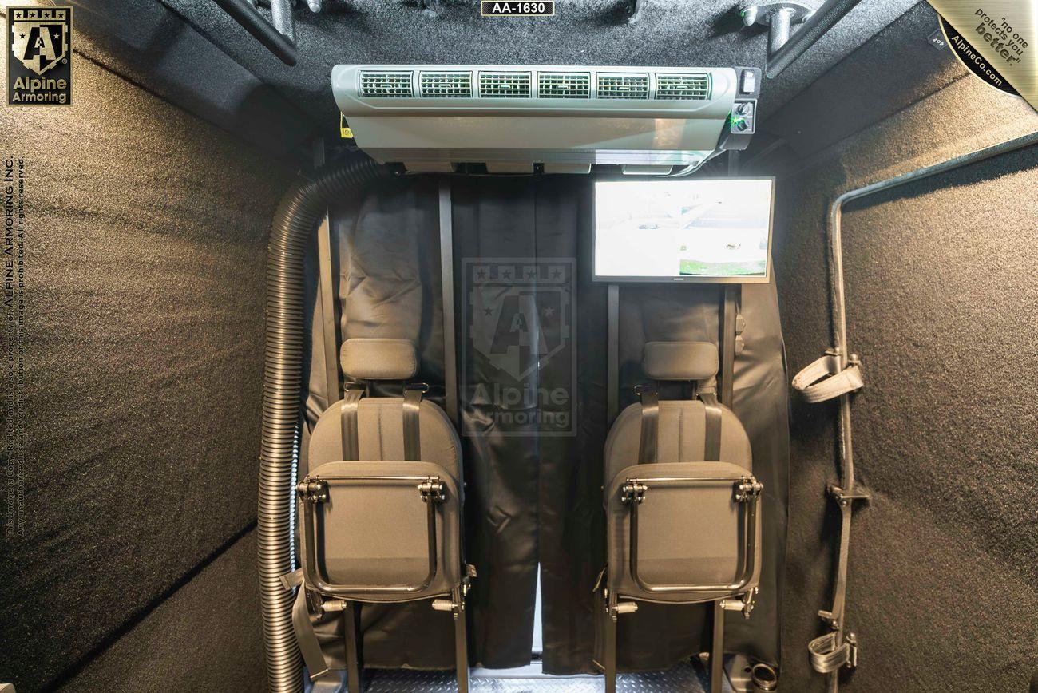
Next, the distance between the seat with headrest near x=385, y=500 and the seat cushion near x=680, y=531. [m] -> 0.808 m
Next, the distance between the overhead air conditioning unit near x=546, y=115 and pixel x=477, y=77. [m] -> 0.175 m
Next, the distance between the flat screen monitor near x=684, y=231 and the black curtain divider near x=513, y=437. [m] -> 0.792 m
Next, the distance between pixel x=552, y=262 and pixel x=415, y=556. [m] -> 0.919 m
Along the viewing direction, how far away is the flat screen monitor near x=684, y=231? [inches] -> 54.3 in
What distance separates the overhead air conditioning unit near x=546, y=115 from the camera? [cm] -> 111.3 cm
